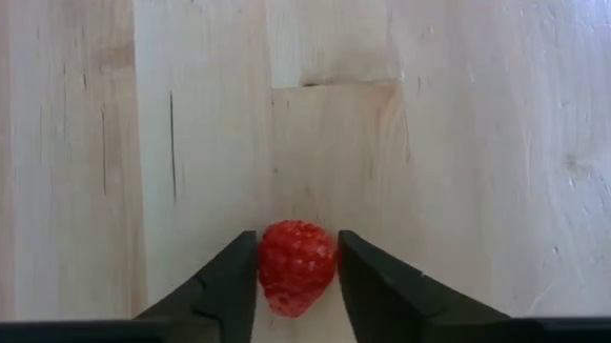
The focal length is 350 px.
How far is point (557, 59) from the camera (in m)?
0.107
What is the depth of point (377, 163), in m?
0.106
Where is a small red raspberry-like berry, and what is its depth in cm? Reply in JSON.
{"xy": [297, 266], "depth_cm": 9.3}
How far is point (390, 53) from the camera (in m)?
0.109
